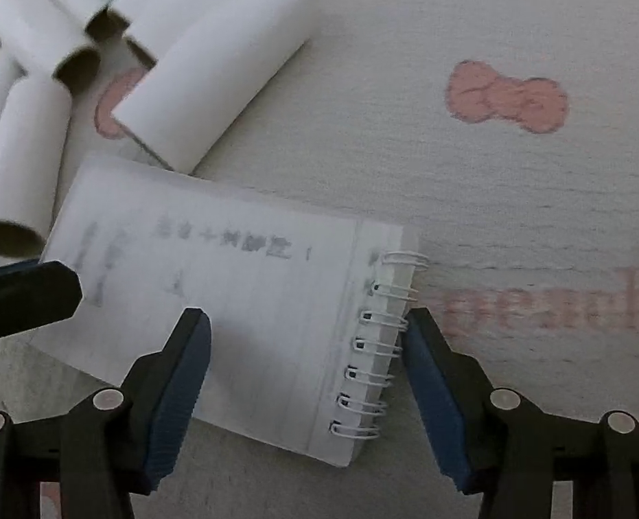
[INFO] depth at the point at <514, 131>: 14.7 cm
[INFO] the point at <183, 237> camera depth: 14.2 cm
[INFO] the point at <606, 36> depth estimate: 15.1 cm
